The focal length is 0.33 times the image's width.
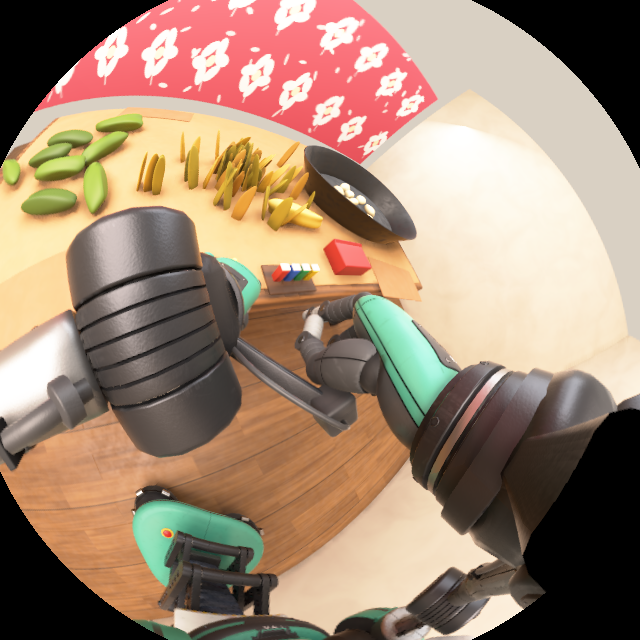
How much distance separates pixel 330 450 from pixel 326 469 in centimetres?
13.0

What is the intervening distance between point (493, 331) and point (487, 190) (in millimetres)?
1503

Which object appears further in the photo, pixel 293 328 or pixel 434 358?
pixel 293 328

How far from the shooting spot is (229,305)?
10.5 cm

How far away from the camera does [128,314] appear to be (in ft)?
0.114

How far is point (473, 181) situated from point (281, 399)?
2.726 metres

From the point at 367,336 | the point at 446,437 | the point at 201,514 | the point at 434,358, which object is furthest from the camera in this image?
the point at 201,514

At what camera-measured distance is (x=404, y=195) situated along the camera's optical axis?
2.174 m

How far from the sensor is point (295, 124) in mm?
1069

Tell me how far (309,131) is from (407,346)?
179.7 centimetres

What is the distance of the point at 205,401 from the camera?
4.9 cm

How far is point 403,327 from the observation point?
0.323 ft

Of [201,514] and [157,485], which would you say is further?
[157,485]

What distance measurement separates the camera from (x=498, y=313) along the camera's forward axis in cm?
165.3

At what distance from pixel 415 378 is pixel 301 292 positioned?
1.499ft

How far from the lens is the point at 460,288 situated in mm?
1934

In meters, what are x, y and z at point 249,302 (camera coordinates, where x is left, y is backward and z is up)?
(0.062, -0.180, 0.015)

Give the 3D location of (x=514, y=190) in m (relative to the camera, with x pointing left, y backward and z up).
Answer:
(-1.980, -1.227, 1.318)

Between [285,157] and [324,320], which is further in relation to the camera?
[285,157]

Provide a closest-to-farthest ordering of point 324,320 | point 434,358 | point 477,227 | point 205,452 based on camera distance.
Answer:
1. point 434,358
2. point 324,320
3. point 205,452
4. point 477,227

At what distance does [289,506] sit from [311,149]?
1.776 metres

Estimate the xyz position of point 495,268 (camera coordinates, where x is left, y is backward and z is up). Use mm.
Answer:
(-1781, -1608, 523)

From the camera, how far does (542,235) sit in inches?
44.74
